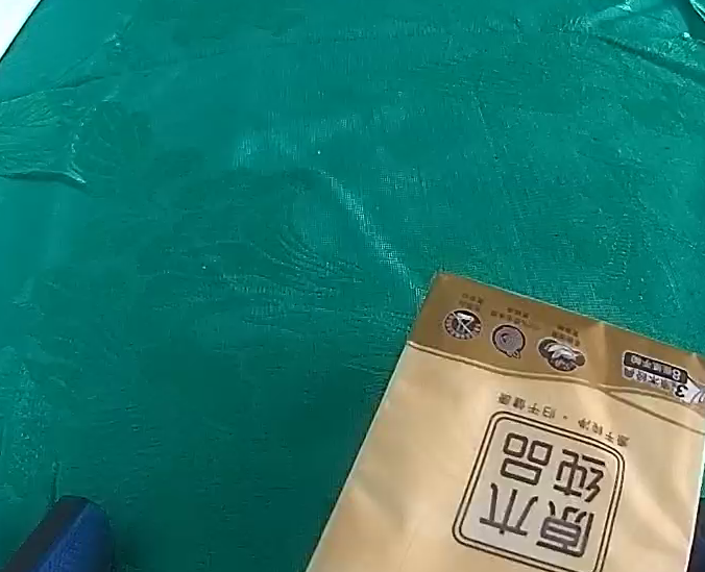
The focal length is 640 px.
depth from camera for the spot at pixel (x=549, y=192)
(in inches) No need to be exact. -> 7in.
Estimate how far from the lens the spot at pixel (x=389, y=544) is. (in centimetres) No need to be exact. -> 9cm.
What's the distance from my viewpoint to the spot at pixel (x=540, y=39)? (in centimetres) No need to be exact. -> 22cm.
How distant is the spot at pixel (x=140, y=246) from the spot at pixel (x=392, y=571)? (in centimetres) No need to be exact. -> 11cm.
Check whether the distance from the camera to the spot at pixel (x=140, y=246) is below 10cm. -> No.
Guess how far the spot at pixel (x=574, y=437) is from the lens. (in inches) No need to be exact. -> 4in.
